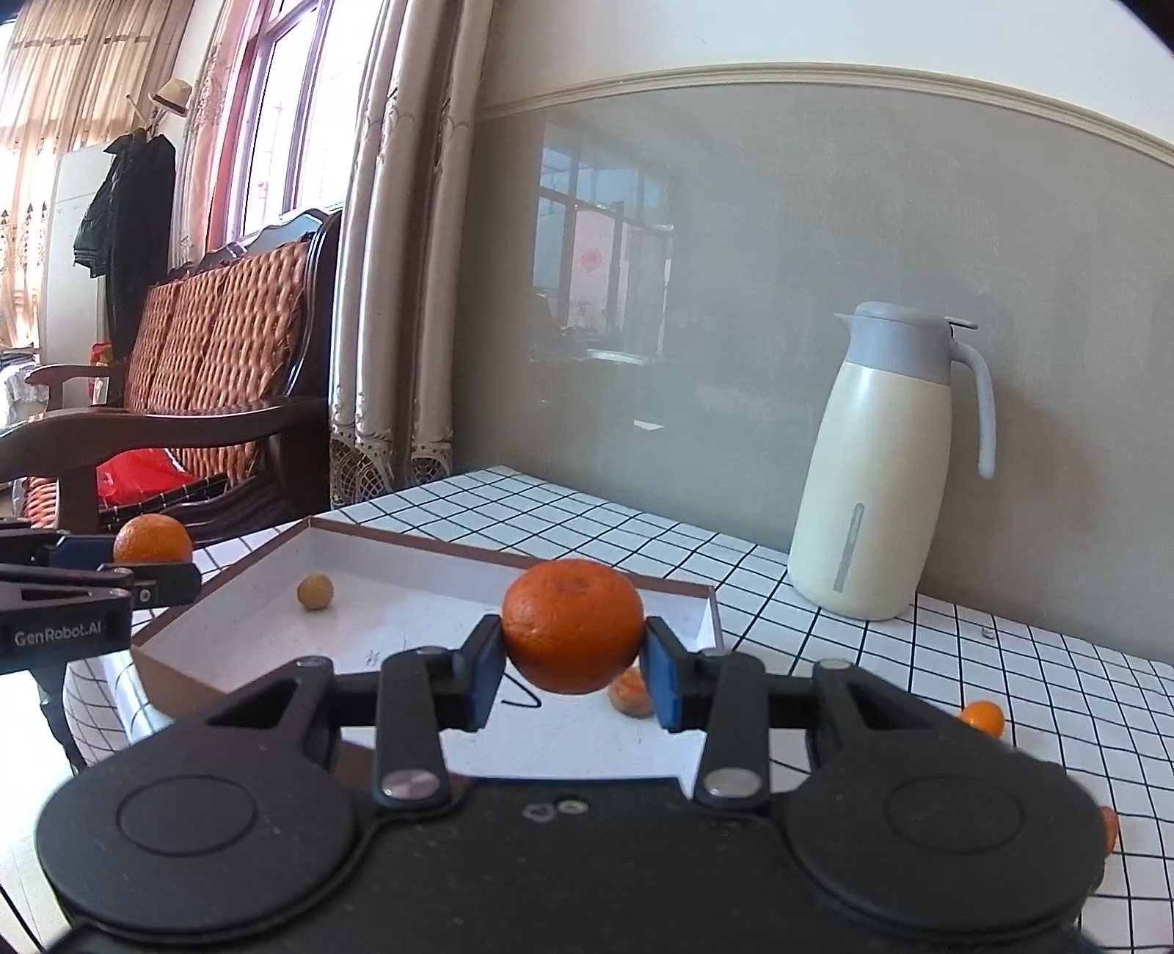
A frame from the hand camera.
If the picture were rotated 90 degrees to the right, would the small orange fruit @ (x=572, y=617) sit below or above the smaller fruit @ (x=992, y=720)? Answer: above
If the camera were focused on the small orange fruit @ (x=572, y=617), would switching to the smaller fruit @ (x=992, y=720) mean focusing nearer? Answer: no
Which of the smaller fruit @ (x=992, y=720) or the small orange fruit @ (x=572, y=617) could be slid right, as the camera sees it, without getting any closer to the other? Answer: the smaller fruit
